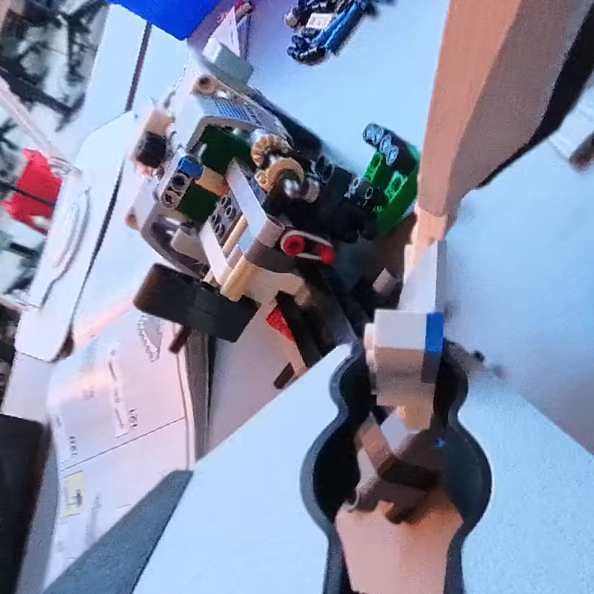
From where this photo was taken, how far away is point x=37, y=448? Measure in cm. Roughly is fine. The camera is 50 cm from point x=37, y=448.
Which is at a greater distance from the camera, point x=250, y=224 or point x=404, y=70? Point x=404, y=70 lies farther out.
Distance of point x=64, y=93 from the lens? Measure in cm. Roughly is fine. Its depth is about 520 cm.
